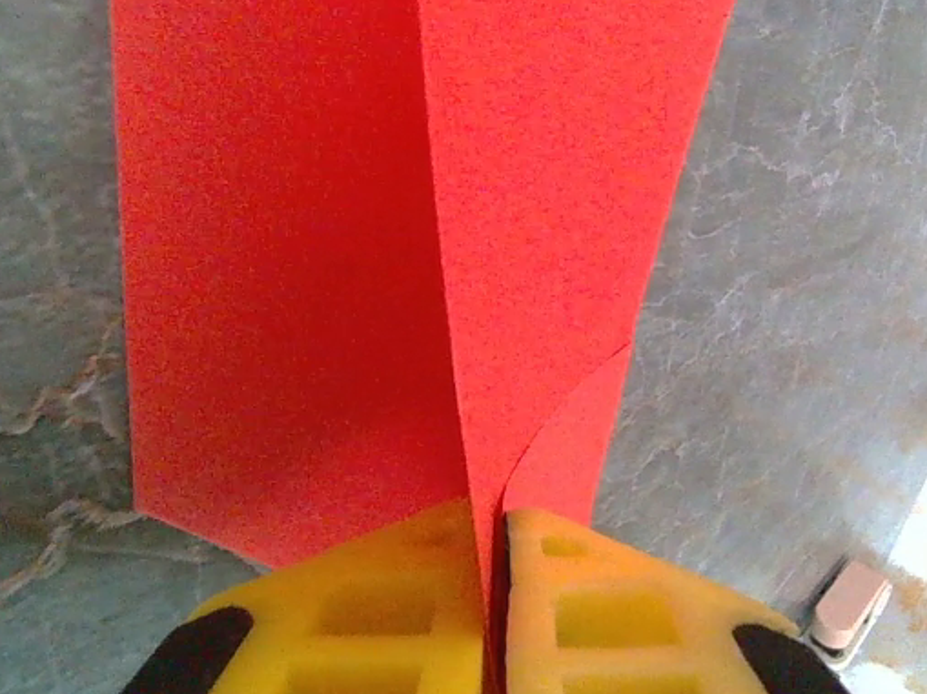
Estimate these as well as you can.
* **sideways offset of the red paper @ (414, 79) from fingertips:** 1.0 centimeters left
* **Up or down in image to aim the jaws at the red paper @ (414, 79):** up
